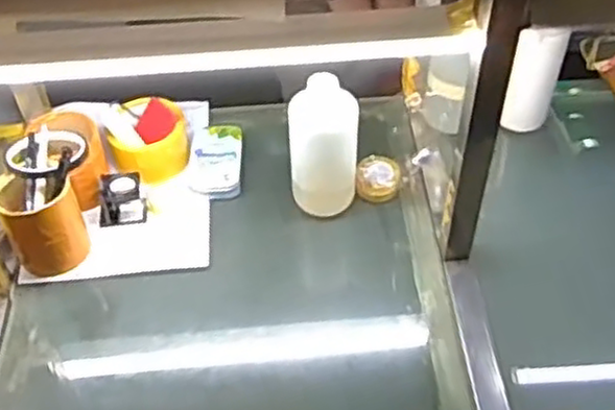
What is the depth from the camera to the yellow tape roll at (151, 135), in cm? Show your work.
Opposite edges: (106, 140), (190, 141)
Real size across the line of sight ≈ 10.3 cm
Apparent size = √((190 − 106)² + (141 − 140)²) = 84 px
Focal length ≈ 740 px
Distance = focal length × real size / apparent size = 740 × 10.3 / 84 = 90.7 cm
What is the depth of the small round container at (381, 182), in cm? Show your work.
Opposite edges: (379, 155), (379, 204)
Real size across the line of sight ≈ 5.8 cm
Apparent size = 204 − 155 = 49 px
Distance = focal length × real size / apparent size = 740 × 5.8 / 49 = 87.6 cm
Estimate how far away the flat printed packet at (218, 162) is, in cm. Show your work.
Opposite edges: (215, 125), (215, 200)
Real size across the line of sight ≈ 9.2 cm
Apparent size = 200 − 125 = 75 px
Distance = focal length × real size / apparent size = 740 × 9.2 / 75 = 90.8 cm
